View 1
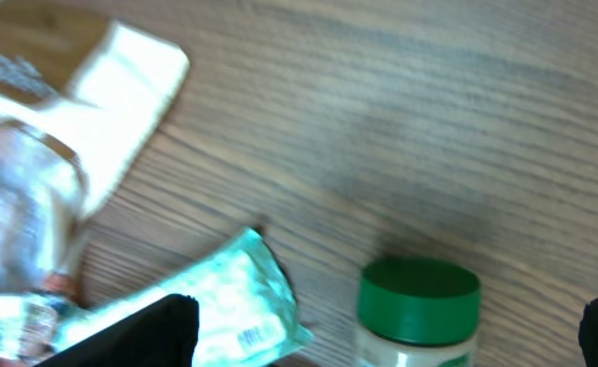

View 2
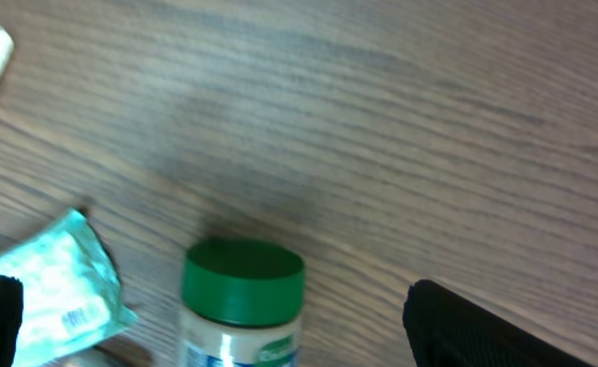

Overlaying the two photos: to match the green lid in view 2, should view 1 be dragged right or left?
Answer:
left
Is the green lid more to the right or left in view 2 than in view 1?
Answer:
left
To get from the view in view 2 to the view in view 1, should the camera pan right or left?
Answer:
left
